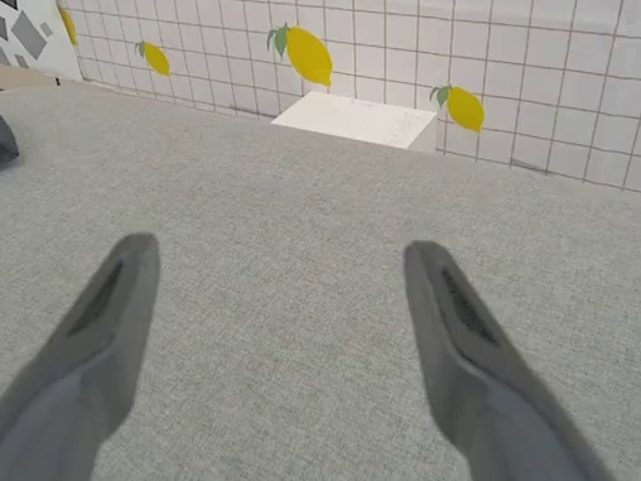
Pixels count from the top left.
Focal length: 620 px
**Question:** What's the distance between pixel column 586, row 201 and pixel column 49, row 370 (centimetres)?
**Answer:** 33.4cm

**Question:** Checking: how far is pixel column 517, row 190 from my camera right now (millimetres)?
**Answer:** 375mm

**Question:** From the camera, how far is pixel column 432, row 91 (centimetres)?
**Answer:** 91.8cm

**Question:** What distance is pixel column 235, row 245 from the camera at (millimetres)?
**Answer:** 331mm

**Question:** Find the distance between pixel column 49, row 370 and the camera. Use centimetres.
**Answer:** 8.1cm

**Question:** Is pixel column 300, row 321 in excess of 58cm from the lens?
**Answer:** Nope

